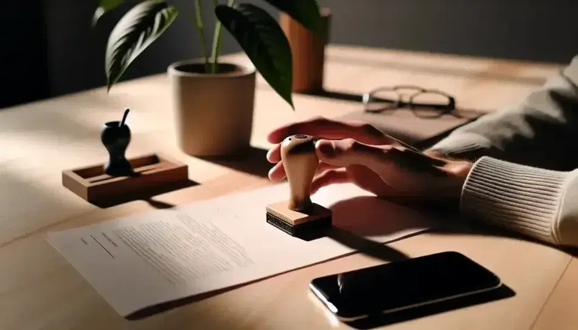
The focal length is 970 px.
**Tell me how far into the scene the smartphone sits, measured from the camera. A rough figure will do.**
Somewhere near 711 millimetres.

**The wooden tray is how far from the camera? A rough figure will do.**
The depth is 890 millimetres.

**In this picture, how far from the camera is the ribbed cuff at x=515, y=196? A rough figure will do.**
Roughly 835 millimetres from the viewpoint.

